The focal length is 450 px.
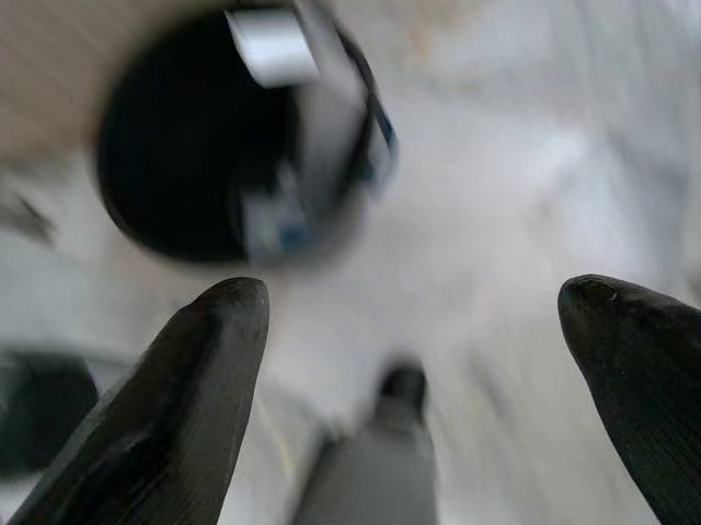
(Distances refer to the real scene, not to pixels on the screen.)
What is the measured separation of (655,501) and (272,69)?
0.429 meters

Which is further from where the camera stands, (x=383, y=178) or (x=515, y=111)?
(x=515, y=111)

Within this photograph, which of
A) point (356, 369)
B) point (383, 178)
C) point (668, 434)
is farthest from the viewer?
point (356, 369)

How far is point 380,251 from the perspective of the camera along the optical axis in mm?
670

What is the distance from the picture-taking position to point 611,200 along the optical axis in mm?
646

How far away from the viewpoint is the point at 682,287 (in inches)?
24.58

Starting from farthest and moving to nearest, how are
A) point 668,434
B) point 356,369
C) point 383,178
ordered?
point 356,369 → point 383,178 → point 668,434

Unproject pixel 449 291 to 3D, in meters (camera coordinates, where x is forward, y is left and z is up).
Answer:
(0.652, -0.150, -0.047)

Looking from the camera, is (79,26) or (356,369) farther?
(356,369)

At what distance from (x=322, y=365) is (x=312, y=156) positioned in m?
0.309

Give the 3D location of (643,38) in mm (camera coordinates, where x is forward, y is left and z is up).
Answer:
(661, -446, 333)

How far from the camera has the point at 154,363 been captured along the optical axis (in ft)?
0.209

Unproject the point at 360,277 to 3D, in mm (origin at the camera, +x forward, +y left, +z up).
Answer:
(669, -20, -27)

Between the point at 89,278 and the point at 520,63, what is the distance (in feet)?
2.662

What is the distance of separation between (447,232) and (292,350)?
11.50 inches

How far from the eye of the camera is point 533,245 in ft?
2.130

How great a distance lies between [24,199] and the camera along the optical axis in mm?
826

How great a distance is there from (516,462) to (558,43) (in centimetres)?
62.6

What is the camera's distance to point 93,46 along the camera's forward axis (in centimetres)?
52.3

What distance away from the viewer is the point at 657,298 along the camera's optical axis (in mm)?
76

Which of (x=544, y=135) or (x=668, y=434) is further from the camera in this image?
(x=544, y=135)

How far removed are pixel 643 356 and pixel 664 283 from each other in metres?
0.688

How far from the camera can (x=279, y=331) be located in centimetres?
67.5
